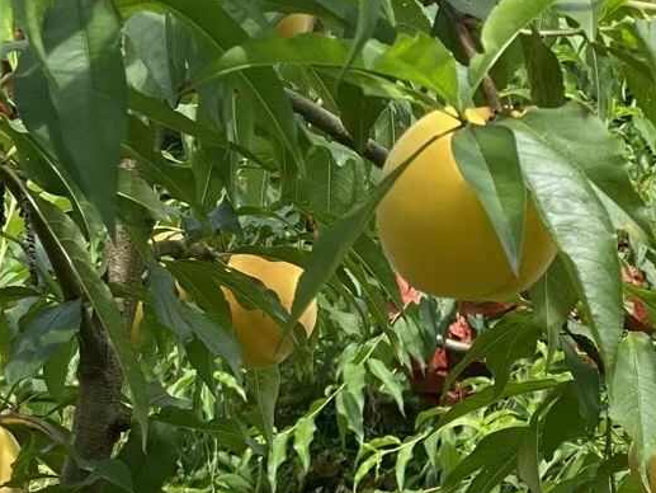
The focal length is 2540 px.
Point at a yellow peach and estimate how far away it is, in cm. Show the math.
Pixel: (451, 220)
Edges: (397, 140), (503, 299)
Apparent size = sqrt((503 - 397)^2 + (299 - 140)^2) = 191 px
Actual size ≈ 7.2 cm
Depth = focal length * actual size / apparent size = 2540 * 7.2 / 191 = 95.7 cm
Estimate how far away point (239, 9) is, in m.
0.937
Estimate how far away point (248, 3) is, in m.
0.921
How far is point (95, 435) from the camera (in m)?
1.237
